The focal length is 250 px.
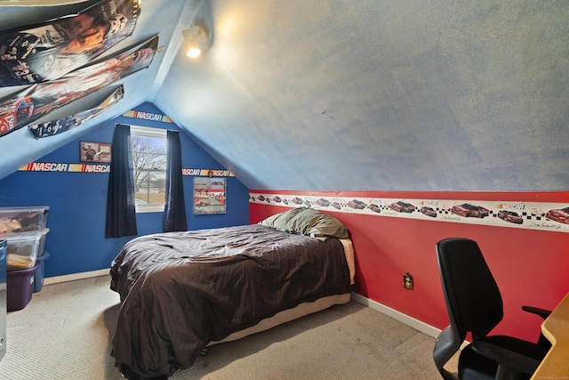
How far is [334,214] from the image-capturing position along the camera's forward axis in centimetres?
320

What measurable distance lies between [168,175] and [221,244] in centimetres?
218

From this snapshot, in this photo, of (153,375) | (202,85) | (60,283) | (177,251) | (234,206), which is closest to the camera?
(153,375)

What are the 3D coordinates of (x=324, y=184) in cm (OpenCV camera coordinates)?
(50, -7, 319)

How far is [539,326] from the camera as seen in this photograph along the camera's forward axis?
1688 mm

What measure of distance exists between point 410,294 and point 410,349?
0.50 metres

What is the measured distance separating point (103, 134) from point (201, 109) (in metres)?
1.62

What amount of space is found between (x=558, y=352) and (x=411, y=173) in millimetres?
1523

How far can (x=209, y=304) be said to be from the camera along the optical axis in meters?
1.92

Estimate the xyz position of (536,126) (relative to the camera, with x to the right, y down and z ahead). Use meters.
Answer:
(1.34, -0.33, 1.35)

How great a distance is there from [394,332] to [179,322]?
1814 mm

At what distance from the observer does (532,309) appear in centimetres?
135

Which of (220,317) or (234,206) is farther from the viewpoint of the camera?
(234,206)

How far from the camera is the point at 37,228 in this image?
2939mm

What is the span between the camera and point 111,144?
372 centimetres

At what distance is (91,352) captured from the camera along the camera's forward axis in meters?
1.94

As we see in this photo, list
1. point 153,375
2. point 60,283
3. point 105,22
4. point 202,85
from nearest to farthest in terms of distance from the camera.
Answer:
1. point 105,22
2. point 153,375
3. point 202,85
4. point 60,283

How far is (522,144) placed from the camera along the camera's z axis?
4.83 feet

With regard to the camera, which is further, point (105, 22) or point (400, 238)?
point (400, 238)

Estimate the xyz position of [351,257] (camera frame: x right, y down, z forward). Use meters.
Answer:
(0.74, 0.74, 2.81)

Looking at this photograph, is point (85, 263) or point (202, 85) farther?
point (85, 263)

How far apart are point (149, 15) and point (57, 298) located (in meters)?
3.15

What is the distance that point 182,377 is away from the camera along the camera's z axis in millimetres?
1720
